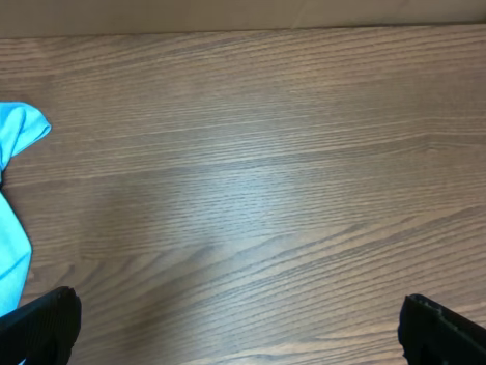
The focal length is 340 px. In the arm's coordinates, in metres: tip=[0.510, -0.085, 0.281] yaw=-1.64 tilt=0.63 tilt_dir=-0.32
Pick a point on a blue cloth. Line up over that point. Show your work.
Blue cloth: at (8, 123)
Where the gripper would land: (193, 256)
Gap right in the image ≈ -0.196 m
Gap up in the image ≈ 0.135 m
Image right, in the arm's axes = (cos(yaw), sin(yaw)) = (cos(-1.64), sin(-1.64)) = (-0.069, -0.998)
Image up, in the arm's axes = (-sin(yaw), cos(yaw)) = (0.998, -0.069)
Move = gap right × image right + gap up × image up = -0.196 × (-0.069, -0.998) + 0.135 × (0.998, -0.069) = (0.148, 0.186) m
New position = tip + move = (0.510, -0.085) + (0.148, 0.186) = (0.658, 0.101) m
Distance to move = √(0.148² + 0.186²) = 0.238 m
Already lined up (within 0.02 m)? 0.238 ≥ 0.02, so no
